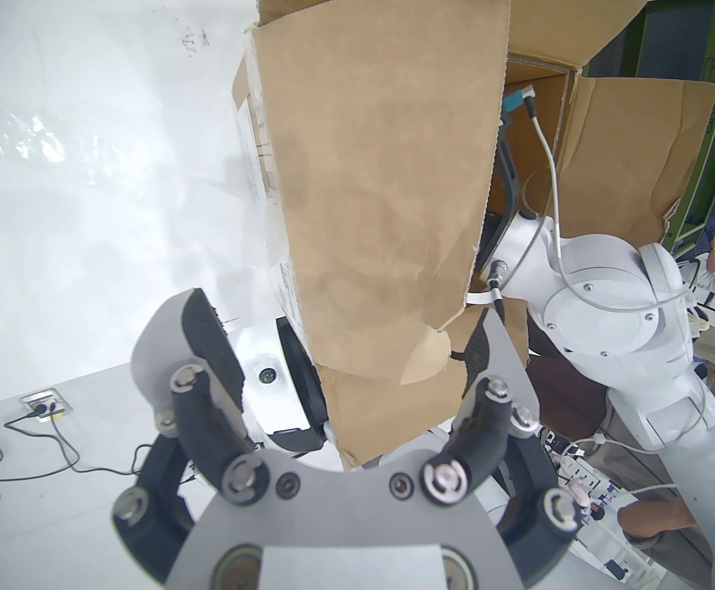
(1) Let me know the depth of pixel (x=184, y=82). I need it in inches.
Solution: 9in
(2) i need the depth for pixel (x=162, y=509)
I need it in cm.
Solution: 6cm
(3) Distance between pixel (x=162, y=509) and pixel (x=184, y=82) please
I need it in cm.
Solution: 33cm
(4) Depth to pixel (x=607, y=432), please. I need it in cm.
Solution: 63cm
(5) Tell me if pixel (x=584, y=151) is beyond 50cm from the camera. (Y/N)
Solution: N
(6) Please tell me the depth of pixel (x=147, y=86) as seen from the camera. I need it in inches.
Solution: 9in
